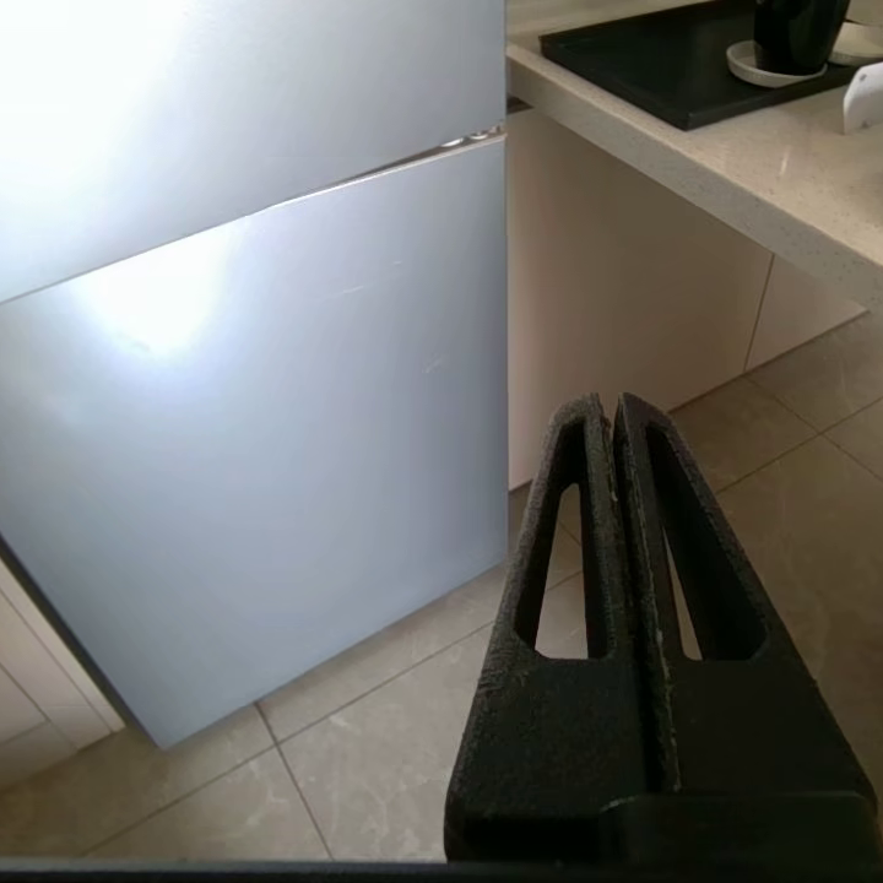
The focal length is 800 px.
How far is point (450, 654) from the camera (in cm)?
128.4
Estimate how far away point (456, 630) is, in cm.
131.4
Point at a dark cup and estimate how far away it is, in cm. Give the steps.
Pixel: (798, 41)
Edges: (754, 38), (837, 38)
Size in the image = 837 - 754 = 83 px
Actual size ≈ 7.9 cm
Depth = focal length * actual size / size in the image = 800 * 7.9 / 83 = 76.1 cm
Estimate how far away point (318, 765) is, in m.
1.152
